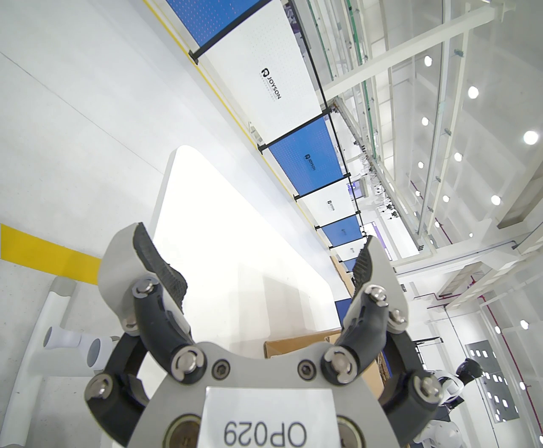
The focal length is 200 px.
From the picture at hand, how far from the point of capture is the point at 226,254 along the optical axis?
0.32 m

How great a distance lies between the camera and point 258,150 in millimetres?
3046

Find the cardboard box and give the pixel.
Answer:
(297, 345)

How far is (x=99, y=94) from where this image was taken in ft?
3.15

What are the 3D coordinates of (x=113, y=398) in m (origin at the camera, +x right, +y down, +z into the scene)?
(-0.049, 0.055, 0.061)

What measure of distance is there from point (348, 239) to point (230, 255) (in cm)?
561.7

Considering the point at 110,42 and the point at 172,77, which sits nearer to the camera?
the point at 110,42

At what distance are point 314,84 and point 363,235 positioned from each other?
398.9cm

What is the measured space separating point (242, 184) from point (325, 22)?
15.493 ft

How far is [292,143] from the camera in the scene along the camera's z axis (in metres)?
3.09

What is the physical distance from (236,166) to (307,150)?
1560 mm

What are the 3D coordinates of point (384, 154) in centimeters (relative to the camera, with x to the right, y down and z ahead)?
(393.7, -242.0, 649.5)

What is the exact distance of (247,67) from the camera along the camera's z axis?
2.21m

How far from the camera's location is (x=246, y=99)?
250.7cm

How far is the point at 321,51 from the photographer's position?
14.149 feet

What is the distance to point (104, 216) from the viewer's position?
81.3cm

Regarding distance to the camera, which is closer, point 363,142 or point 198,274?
point 198,274

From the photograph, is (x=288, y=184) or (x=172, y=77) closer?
(x=172, y=77)
